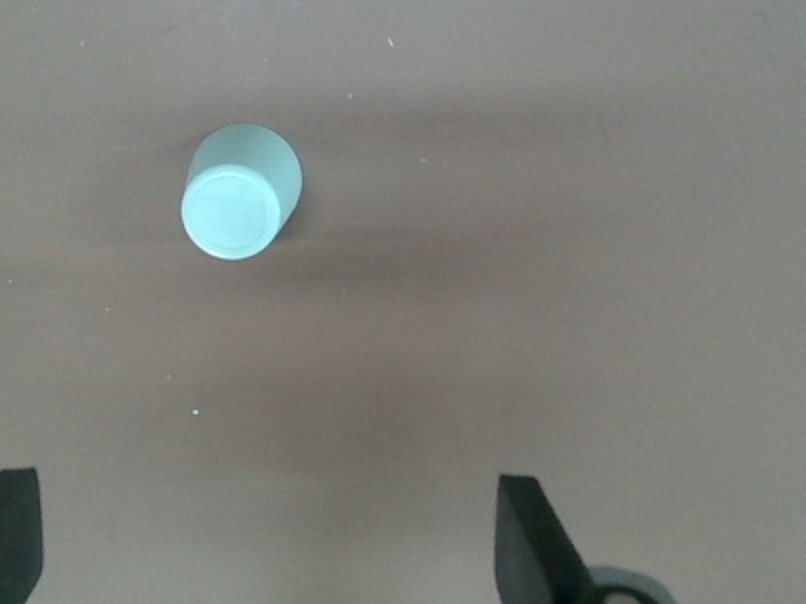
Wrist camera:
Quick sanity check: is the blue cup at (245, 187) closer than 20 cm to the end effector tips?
no
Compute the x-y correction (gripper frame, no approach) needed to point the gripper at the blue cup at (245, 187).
left 3.3 cm and up 4.1 cm
